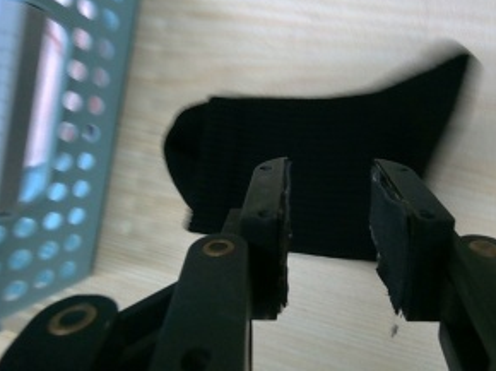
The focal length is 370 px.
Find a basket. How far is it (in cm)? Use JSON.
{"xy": [65, 132], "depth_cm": 17.9}
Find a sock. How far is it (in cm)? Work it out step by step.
Location: (322, 132)
Edges: (315, 100), (344, 256)
Size in pixels = sqrt((344 - 315)^2 + (256 - 100)^2) = 159 px
Actual size: about 8.1 cm
Depth = focal length * actual size / size in pixels = 370 * 8.1 / 159 = 18.8 cm
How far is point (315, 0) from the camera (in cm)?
19.1
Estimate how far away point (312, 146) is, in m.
0.190
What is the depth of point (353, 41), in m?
0.187
